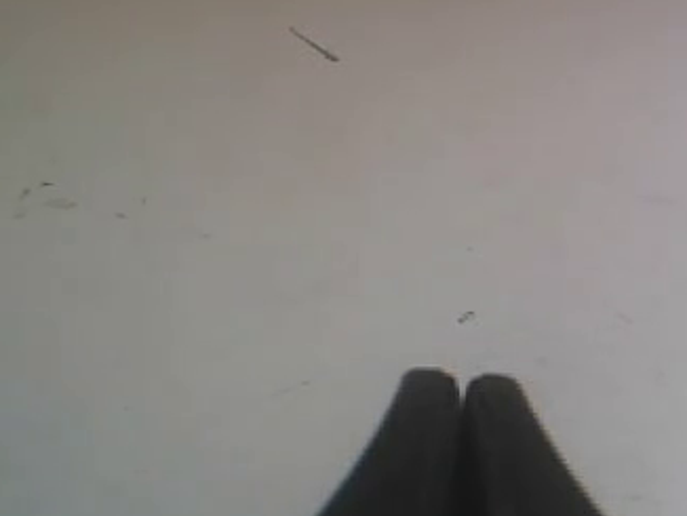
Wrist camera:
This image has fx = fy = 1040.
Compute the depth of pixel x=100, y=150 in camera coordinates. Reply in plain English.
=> Relative to the camera, pixel x=100, y=150 sits at a depth of 39.3 centimeters.
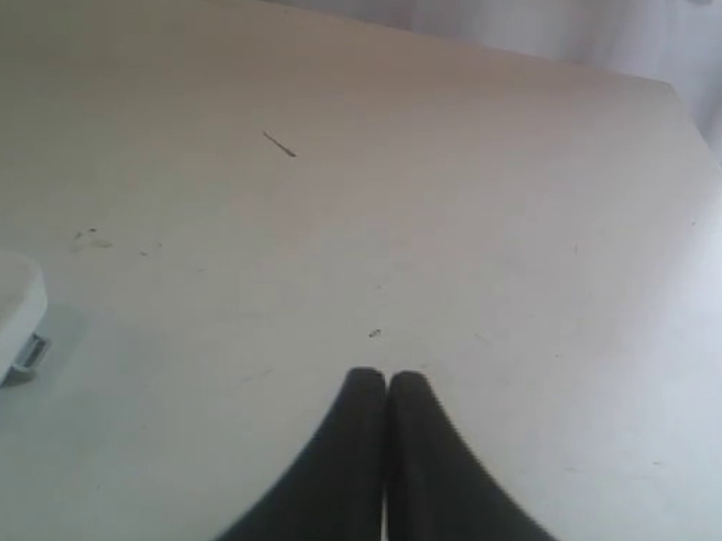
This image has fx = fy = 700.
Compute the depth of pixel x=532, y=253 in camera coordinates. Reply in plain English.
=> Relative to the camera, pixel x=532, y=253 sits at a depth of 40.6 centimeters.
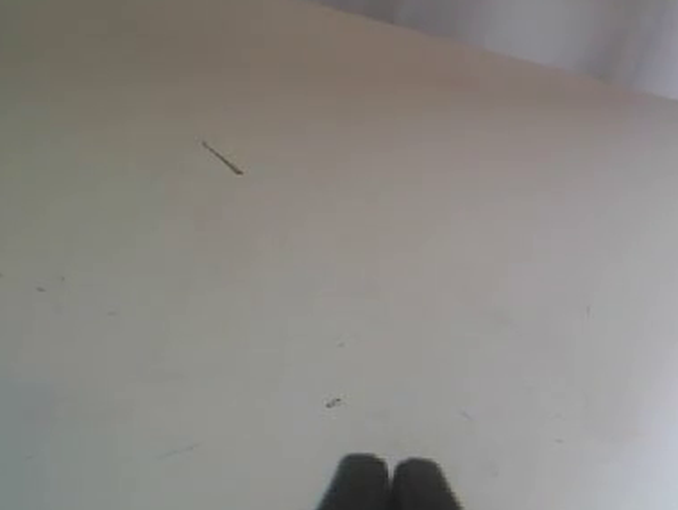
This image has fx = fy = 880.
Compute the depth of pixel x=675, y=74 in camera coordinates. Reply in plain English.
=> Relative to the camera, pixel x=675, y=74 sits at a depth of 67.1 centimeters.
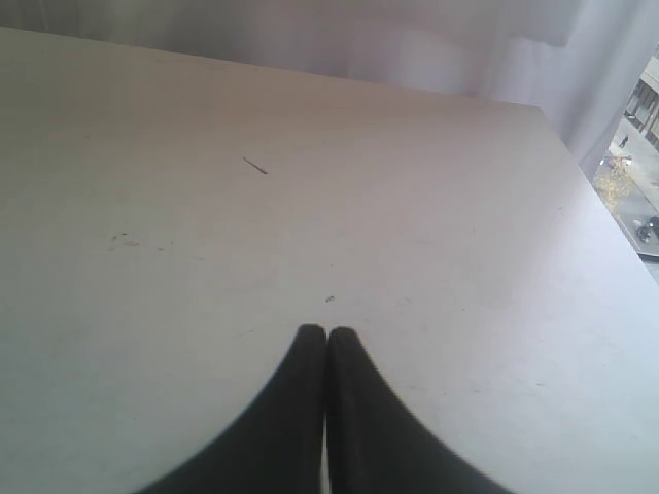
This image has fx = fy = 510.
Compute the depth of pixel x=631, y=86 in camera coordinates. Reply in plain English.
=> Relative to the camera, pixel x=631, y=86 sits at a depth of 63.8 centimeters.
